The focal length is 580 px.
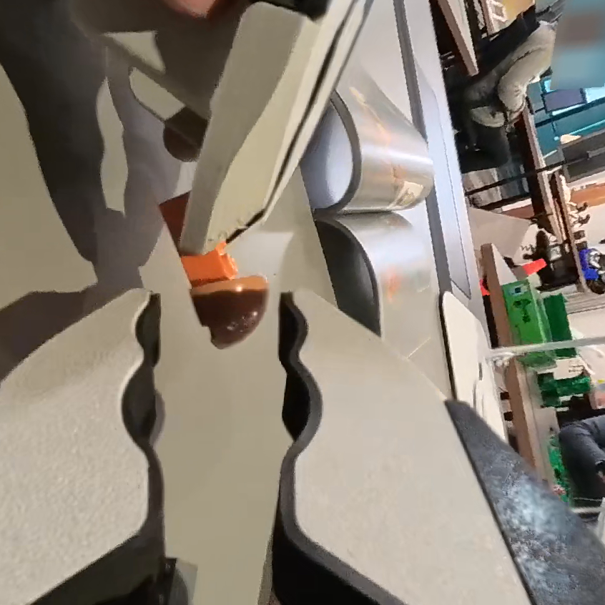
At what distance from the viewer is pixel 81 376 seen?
0.093 meters

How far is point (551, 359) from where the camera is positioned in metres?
1.826

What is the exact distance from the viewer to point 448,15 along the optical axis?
237.6 cm

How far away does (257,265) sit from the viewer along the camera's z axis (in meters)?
0.239

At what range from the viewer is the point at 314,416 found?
9.1 centimetres

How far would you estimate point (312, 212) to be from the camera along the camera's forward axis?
0.303 m

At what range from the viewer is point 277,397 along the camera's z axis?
22.8 centimetres

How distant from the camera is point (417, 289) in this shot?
0.375m
